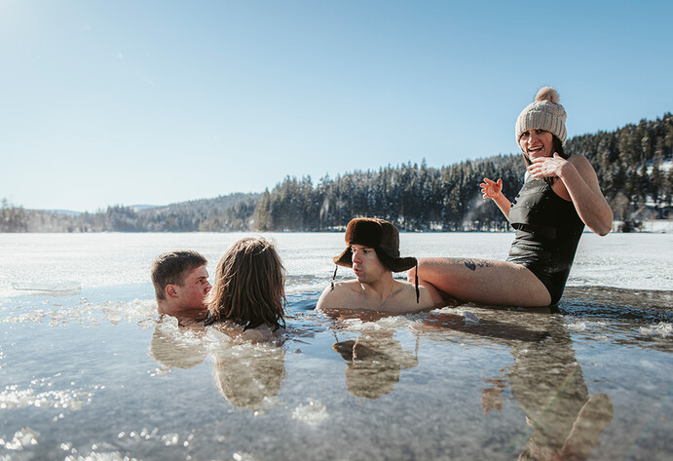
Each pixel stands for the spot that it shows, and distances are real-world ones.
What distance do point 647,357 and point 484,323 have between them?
1.08 m

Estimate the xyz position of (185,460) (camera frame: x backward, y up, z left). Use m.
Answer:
(-1.12, -0.62, 0.41)

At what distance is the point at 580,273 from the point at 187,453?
7171 mm

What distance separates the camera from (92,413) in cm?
144

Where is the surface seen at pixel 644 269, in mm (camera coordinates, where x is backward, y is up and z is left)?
(-7133, -669, -5285)

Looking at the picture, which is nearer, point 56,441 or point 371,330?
point 56,441

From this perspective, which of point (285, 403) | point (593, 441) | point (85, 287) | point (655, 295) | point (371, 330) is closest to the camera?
point (593, 441)

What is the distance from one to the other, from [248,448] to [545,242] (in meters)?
3.21

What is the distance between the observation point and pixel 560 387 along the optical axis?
1.63 metres

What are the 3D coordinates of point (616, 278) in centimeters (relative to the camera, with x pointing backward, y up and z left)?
(-592, -68, -400)

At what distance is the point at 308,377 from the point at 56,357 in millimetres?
1387

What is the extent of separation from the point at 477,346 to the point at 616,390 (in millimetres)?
780

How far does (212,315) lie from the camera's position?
2996mm

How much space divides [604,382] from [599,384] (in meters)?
0.04

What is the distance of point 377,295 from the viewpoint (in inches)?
146

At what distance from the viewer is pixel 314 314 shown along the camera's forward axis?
139 inches

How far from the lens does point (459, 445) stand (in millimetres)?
1179

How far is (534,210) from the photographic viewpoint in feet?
11.8

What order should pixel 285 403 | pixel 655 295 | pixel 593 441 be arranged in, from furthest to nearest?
pixel 655 295
pixel 285 403
pixel 593 441

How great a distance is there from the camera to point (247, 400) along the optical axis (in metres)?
1.53

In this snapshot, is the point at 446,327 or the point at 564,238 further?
the point at 564,238

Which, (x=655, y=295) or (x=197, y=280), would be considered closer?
(x=197, y=280)

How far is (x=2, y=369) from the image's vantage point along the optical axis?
76.7 inches
